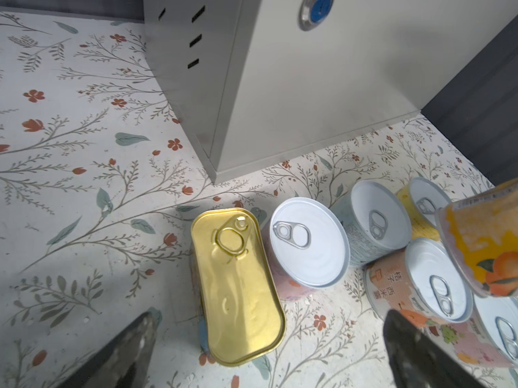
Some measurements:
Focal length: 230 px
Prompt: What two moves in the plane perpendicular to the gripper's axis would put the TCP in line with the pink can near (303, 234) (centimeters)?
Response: The in-plane displacement from the gripper axis to the pink can near (303, 234) amounts to 3.1 centimeters right and 2.9 centimeters down.

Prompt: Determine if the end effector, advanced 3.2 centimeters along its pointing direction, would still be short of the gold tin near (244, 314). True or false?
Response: true

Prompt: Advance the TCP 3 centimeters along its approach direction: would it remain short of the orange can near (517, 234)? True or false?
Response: true

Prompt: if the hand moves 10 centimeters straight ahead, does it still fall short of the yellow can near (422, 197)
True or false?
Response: true

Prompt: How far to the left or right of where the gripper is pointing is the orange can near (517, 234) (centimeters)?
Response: Looks like 14.4 centimeters right.

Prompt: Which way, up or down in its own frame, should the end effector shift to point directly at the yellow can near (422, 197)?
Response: In the end effector's frame, pointing straight at the yellow can near (422, 197) requires the gripper to move down.

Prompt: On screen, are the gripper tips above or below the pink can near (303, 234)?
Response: In the photo, the gripper tips are below the pink can near (303, 234).

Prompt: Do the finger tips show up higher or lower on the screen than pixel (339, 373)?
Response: The finger tips are higher in the picture.

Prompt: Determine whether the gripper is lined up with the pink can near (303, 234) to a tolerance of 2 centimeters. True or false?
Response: false

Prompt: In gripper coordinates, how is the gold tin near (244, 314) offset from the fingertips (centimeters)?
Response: In the tool frame, the offset from the fingertips to the gold tin near (244, 314) is 1.5 centimeters left, 5.3 centimeters down and 4.6 centimeters forward.

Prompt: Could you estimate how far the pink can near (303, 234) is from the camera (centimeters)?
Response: The pink can near (303, 234) sits about 19.4 centimeters away.

